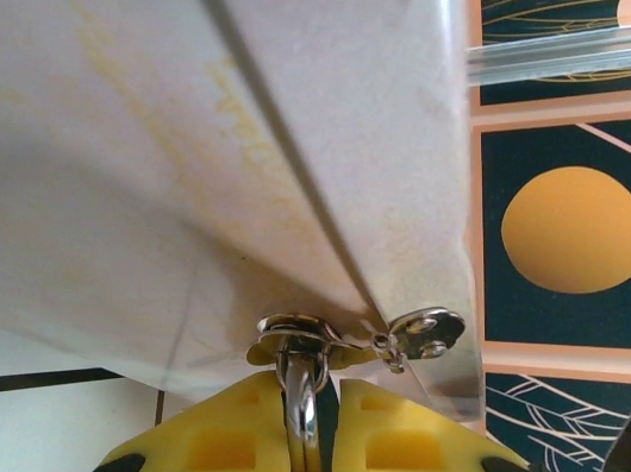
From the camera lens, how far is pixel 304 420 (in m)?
0.068

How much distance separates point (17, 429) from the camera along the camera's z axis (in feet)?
0.404

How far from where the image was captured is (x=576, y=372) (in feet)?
2.001

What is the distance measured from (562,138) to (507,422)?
0.400m

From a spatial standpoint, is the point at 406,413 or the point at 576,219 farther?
the point at 576,219

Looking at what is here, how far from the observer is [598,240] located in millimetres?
631

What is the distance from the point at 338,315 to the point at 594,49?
75.4cm

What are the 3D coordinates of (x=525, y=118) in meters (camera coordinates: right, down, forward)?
(0.309, -0.174, 0.694)

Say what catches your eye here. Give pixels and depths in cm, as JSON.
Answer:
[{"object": "metal hasp", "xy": [299, 331], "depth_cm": 7.4}]

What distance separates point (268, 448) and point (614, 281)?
677 millimetres

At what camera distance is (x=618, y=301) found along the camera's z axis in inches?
23.99

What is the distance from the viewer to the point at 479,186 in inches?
27.48

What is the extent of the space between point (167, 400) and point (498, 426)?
56.9 centimetres

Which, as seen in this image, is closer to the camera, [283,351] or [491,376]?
[283,351]

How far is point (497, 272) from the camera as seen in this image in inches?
26.23

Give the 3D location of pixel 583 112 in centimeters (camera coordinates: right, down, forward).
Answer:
(38.0, -17.5, 66.7)

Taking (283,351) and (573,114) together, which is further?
(573,114)

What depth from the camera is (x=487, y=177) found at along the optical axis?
2.285ft
